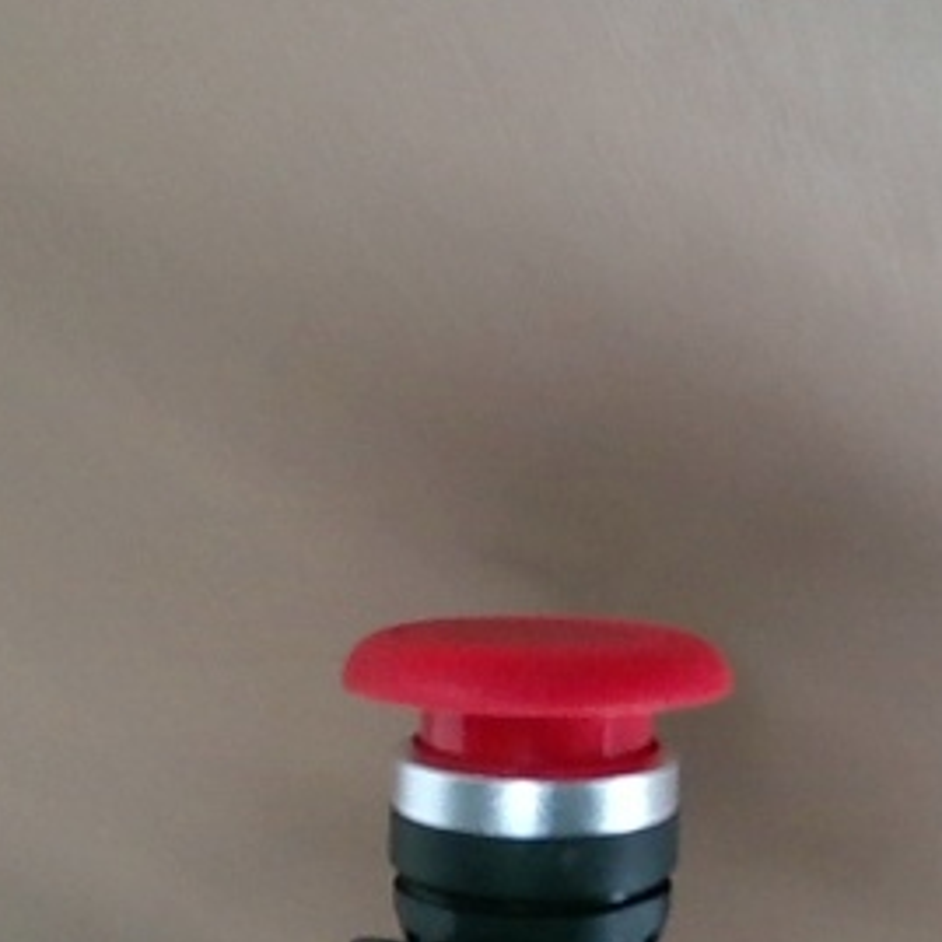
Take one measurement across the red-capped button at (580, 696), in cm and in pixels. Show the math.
Real size ≈ 3.4 cm
Edges: (372, 696), (719, 696)
Apparent size = 719 − 372 = 347 px
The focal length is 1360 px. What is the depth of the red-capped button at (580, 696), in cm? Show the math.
Distance from the camera = focal length × real size / apparent size = 1360 × 3.4 / 347 = 13.3 cm
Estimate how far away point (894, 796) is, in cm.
25.0
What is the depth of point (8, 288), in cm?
24.3
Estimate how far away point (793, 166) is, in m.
0.223
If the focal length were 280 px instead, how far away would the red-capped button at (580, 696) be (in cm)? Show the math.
Distance from the camera = focal length × real size / apparent size = 280 × 3.4 / 347 = 2.7 cm
